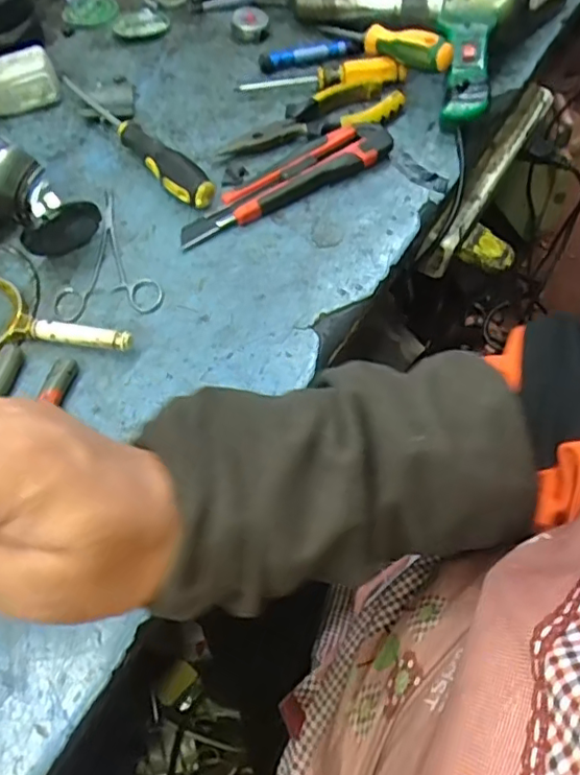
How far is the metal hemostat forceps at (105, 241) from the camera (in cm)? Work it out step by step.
Edges: (111, 192), (65, 321)
Physical span parallel to the image plane ≈ 10.1 cm
Apparent span = sqrt((111 - 65)^2 + (321 - 192)^2) = 137 px
Focal length ≈ 620 px
Depth = focal length * physical span / apparent span = 620 * 10.1 / 137 = 45.7 cm
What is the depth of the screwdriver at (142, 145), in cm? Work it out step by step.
Edges: (66, 76), (201, 209)
Physical span parallel to the image plane ≈ 15.4 cm
Apparent span = sqrt((201 - 66)^2 + (209 - 76)^2) = 190 px
Depth = focal length * physical span / apparent span = 620 * 15.4 / 190 = 50.3 cm
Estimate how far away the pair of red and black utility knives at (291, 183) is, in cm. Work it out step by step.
Edges: (181, 231), (390, 134)
Physical span parallel to the image plane ≈ 17.9 cm
Apparent span = sqrt((390 - 181)^2 + (231 - 134)^2) = 230 px
Depth = focal length * physical span / apparent span = 620 * 17.9 / 230 = 48.3 cm
